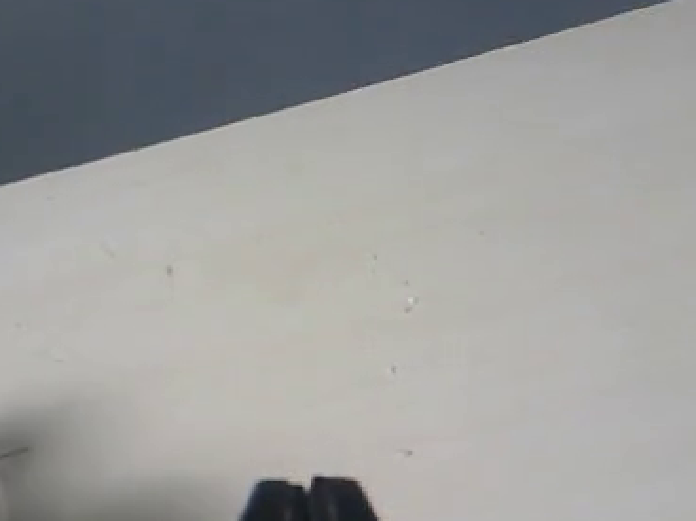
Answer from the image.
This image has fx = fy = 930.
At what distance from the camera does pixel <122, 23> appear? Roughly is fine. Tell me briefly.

In camera coordinates, pixel <122, 23> has a depth of 84 centimetres.

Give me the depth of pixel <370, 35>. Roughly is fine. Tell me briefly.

The camera is separated from pixel <370, 35> by 91 centimetres.

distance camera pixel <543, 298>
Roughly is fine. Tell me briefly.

Pixel <543, 298> lies at roughly 44 centimetres from the camera.

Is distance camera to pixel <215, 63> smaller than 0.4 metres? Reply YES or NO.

NO

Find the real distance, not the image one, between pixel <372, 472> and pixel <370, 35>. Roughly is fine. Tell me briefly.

The distance from pixel <372, 472> to pixel <370, 35> is 62 centimetres.

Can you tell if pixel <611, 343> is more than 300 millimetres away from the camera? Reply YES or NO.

YES

